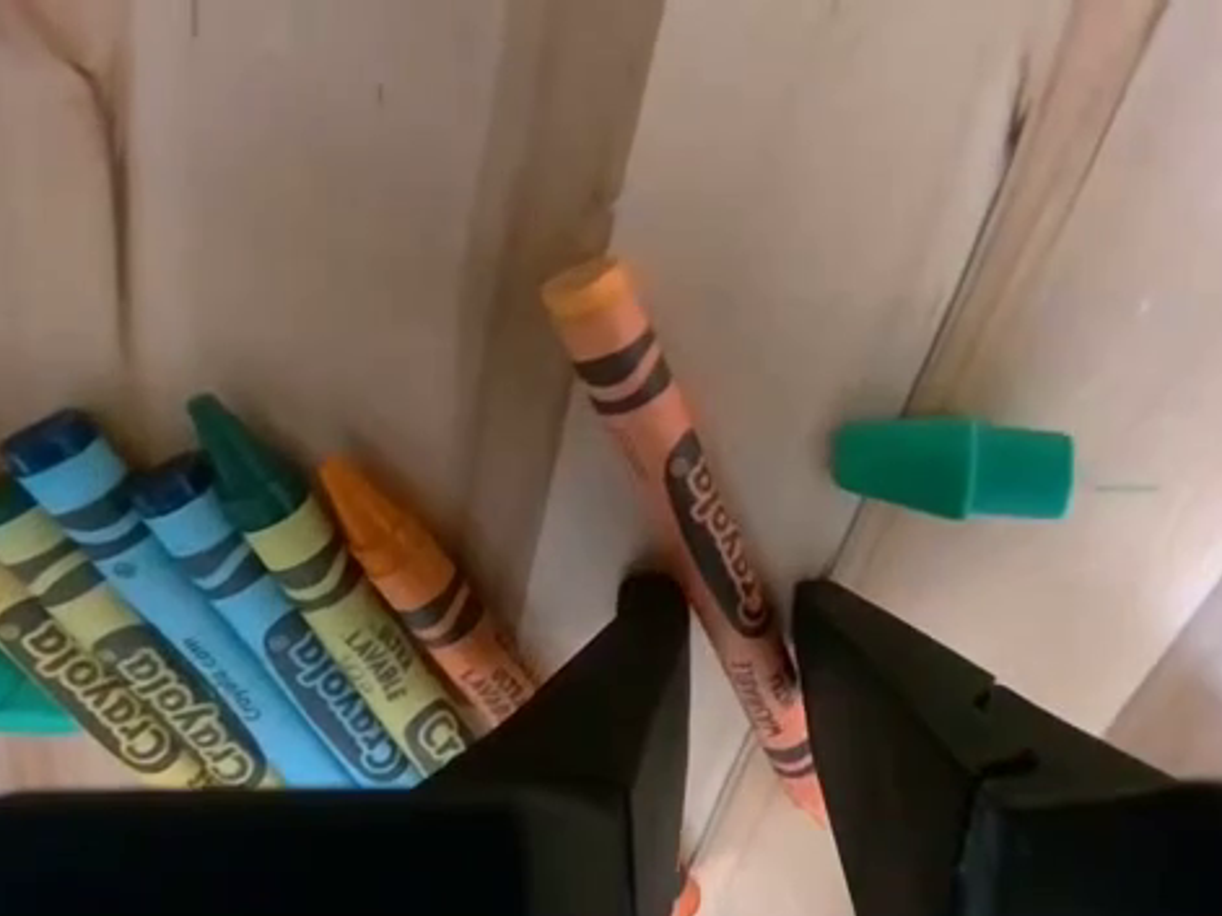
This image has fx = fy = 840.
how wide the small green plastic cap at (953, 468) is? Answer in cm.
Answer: That'd be about 1.1 cm.
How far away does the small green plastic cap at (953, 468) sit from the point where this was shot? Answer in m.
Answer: I'd say 0.090 m.
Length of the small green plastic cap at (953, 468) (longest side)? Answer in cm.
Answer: It's 2.6 cm long.
